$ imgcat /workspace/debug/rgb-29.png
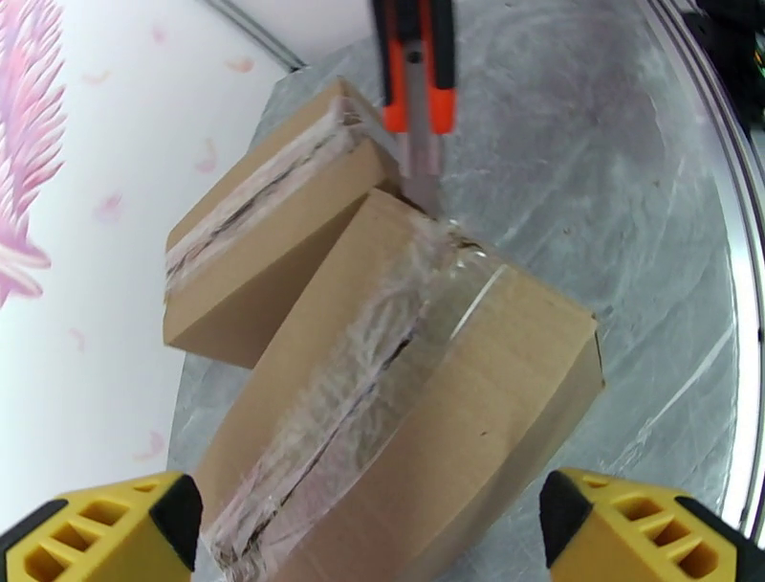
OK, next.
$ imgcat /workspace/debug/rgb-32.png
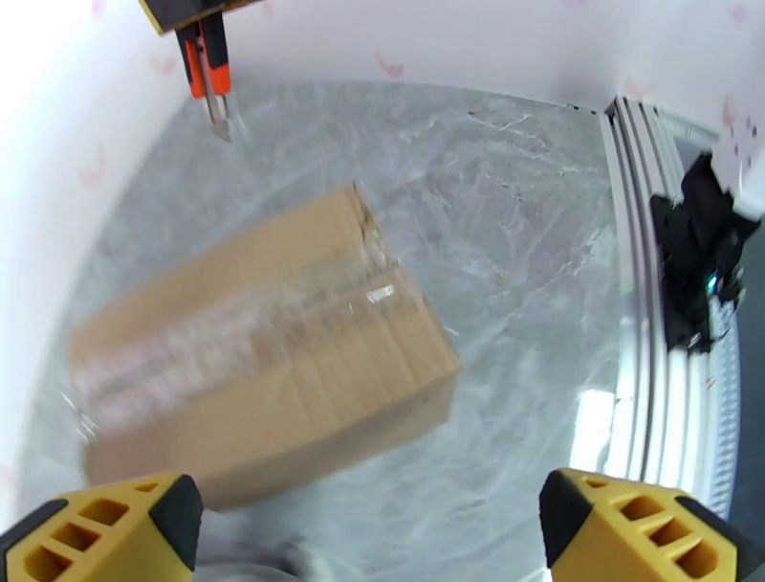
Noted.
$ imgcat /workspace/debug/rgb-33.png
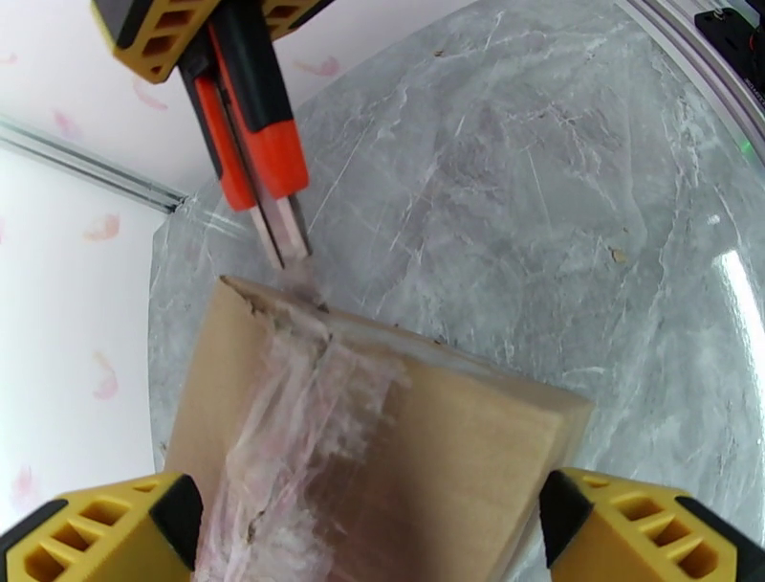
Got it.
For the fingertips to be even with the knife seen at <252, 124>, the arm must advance 4.5 cm.
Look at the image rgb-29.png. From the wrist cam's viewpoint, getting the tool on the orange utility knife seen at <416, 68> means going up.
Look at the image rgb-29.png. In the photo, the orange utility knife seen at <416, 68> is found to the right of the gripper.
